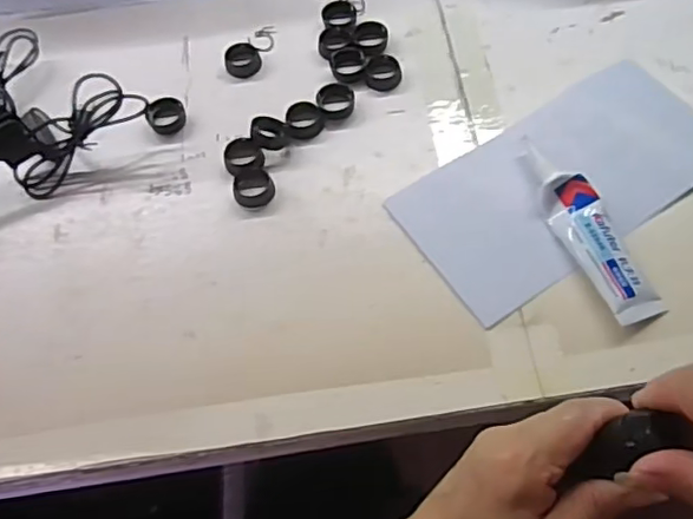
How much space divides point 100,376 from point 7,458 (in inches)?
2.60

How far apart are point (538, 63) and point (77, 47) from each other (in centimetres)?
37.4

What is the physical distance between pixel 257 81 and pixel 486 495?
36.9 cm

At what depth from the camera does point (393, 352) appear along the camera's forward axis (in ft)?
1.333

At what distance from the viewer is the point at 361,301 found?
0.424m

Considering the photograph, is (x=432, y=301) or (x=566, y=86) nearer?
(x=432, y=301)

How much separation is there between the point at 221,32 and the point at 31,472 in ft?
1.192

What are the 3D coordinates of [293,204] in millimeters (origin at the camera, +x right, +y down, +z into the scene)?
(-37, -38, 464)

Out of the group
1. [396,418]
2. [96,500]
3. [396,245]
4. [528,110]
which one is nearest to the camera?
[396,418]

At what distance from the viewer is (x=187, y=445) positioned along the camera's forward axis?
390mm

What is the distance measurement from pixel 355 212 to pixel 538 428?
213 mm

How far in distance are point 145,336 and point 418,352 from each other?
173 millimetres

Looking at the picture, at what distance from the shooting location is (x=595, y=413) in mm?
286

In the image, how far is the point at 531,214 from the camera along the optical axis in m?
0.441

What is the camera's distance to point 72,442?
15.72 inches

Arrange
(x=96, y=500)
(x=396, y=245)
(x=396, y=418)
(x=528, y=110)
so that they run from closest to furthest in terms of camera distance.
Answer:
(x=396, y=418) < (x=396, y=245) < (x=528, y=110) < (x=96, y=500)

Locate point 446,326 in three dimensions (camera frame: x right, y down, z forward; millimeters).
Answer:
(63, 42, 411)

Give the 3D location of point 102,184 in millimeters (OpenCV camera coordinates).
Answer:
(-180, -56, 500)

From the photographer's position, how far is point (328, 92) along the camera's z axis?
19.71 inches

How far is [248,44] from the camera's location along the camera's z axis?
21.03 inches

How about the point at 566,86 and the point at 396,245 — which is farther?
the point at 566,86

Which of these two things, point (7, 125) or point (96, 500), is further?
point (96, 500)

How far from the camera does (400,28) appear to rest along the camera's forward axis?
54.0cm
